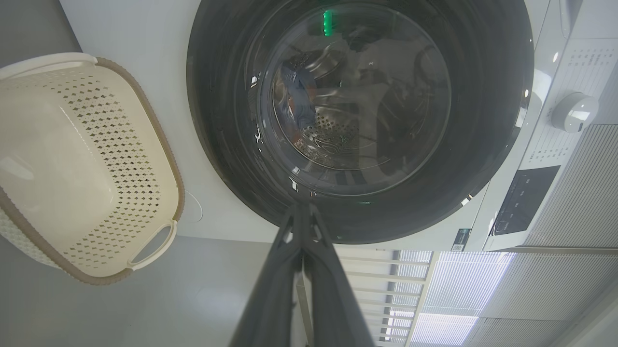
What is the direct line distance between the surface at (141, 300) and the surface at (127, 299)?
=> Roughly 4.0cm
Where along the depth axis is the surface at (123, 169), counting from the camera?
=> Roughly 43.2cm
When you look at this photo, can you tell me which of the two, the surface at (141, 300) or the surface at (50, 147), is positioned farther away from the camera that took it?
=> The surface at (141, 300)
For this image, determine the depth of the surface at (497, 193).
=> Roughly 38.2cm
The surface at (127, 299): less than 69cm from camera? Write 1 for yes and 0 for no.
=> 1
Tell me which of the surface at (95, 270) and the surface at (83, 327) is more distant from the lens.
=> The surface at (83, 327)
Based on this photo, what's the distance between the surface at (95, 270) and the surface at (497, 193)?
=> Roughly 62.3cm
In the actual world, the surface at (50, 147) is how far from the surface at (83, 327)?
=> Roughly 31.1cm
